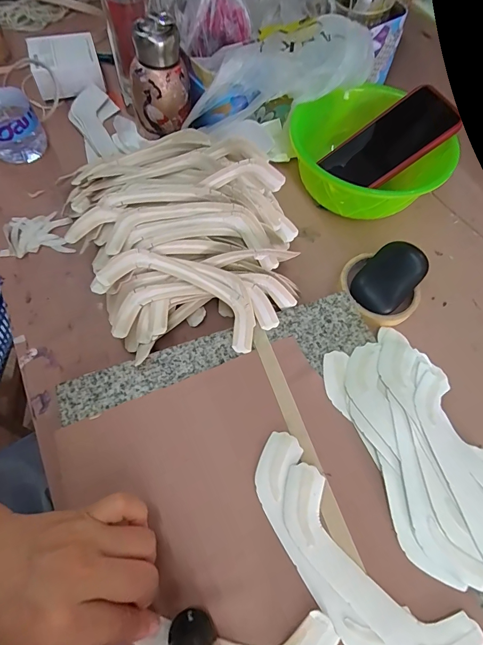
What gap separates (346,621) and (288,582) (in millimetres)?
45

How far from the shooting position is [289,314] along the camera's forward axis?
1.206 feet

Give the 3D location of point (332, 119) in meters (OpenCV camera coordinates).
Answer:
(0.119, -0.265, 0.473)

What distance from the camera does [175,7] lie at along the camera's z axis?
0.469 metres

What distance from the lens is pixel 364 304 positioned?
0.391 metres

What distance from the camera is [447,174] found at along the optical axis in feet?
1.301

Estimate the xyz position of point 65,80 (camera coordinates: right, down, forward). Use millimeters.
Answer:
(-251, -344, 516)

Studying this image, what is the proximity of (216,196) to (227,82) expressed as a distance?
0.556 feet

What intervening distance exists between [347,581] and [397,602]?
1.54 inches

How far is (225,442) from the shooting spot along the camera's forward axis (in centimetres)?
30.5

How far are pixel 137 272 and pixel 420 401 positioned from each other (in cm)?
28.3

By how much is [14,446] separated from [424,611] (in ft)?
1.379

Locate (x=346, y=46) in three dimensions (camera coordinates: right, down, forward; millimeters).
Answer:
(117, -305, 401)

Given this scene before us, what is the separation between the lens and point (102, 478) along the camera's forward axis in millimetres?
290

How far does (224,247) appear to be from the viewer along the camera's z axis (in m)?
0.354

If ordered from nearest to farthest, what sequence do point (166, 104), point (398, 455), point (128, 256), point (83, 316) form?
1. point (398, 455)
2. point (128, 256)
3. point (83, 316)
4. point (166, 104)

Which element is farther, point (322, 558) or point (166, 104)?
point (166, 104)

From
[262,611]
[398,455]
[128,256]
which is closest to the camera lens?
[262,611]

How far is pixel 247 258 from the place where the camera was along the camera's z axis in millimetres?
356

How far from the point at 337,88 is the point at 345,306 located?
26.7 centimetres

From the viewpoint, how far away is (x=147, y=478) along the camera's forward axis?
29.0cm

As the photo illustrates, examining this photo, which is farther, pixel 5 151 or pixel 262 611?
pixel 5 151

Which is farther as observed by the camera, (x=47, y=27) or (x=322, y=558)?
(x=47, y=27)
